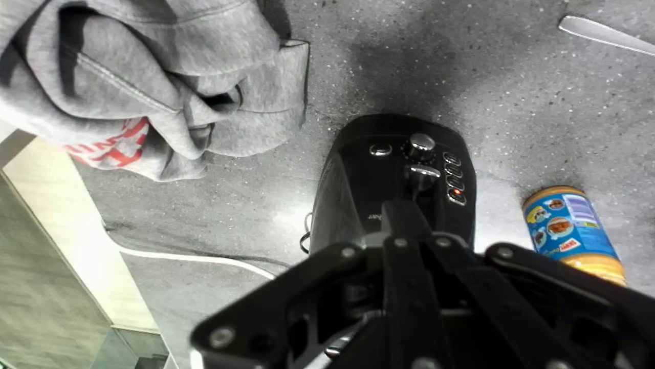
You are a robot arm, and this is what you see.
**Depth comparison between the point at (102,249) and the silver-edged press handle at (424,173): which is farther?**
the point at (102,249)

